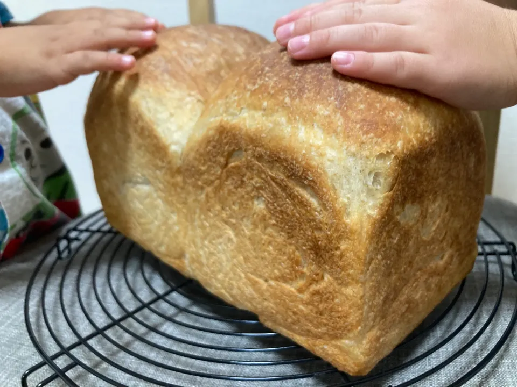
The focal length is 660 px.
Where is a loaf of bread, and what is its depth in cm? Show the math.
Location: (292, 186)
Opposite edges: (92, 95), (469, 270)
Apparent span = sqrt((469 - 92)^2 + (270 - 95)^2) = 416 px
Real span ≈ 19.0 cm
Distance = focal length * real span / apparent span = 660 * 19.0 / 416 = 30.1 cm
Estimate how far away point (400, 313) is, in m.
0.301
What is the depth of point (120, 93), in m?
0.347
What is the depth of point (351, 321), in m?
0.287
